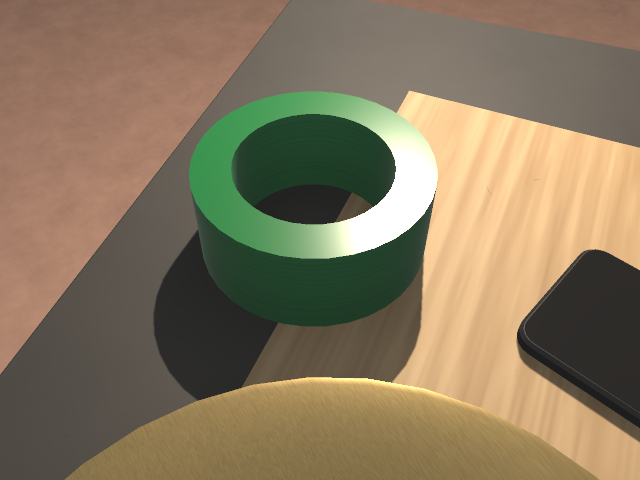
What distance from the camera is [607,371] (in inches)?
11.07

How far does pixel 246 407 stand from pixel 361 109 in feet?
0.52

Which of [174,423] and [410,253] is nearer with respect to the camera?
[174,423]

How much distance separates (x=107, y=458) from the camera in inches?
9.69

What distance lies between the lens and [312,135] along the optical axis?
343 millimetres

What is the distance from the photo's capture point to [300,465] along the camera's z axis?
25.0 cm

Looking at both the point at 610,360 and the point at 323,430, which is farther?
the point at 610,360

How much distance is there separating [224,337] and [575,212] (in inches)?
7.74

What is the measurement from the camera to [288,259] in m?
0.27

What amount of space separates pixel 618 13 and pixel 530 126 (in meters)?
1.70

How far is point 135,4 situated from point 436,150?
1690 millimetres

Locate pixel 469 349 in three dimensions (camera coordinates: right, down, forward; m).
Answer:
(0.067, 0.049, 0.298)

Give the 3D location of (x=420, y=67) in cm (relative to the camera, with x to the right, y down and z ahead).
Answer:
(6.7, -11.6, 44.6)

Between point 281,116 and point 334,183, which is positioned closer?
point 281,116

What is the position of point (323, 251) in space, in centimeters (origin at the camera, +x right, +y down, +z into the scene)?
(0.1, 0.5, 27.2)

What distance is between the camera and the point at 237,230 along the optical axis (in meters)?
0.28

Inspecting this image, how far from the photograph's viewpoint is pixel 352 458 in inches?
9.92

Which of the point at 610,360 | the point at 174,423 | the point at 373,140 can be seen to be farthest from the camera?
the point at 373,140

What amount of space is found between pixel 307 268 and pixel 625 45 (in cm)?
174.5

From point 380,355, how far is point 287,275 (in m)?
0.06

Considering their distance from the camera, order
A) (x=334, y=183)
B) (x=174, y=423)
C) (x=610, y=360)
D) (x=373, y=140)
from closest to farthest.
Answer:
(x=174, y=423) < (x=610, y=360) < (x=373, y=140) < (x=334, y=183)

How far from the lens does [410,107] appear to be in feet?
1.36

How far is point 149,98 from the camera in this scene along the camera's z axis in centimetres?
156.6
